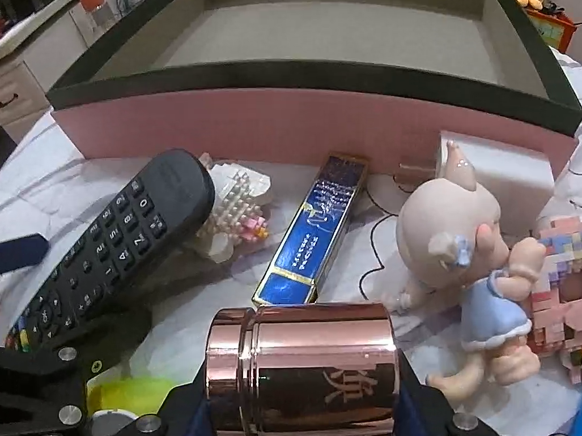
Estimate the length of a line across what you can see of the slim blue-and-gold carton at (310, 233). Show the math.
Real size ~ 2.1 cm
Opposite edges: (290, 223), (335, 245)
Size in pixels = sqrt((335 - 290)**2 + (245 - 223)**2) = 50 px
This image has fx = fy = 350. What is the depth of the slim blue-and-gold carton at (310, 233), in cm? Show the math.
Depth = focal length * real size / size in pixels = 350 * 2.1 / 50 = 14.7 cm
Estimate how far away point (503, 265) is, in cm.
10.3
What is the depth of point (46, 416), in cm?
7.7
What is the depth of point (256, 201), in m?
0.147
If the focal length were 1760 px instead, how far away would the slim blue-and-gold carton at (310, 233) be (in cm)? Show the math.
Depth = focal length * real size / size in pixels = 1760 * 2.1 / 50 = 73.9 cm
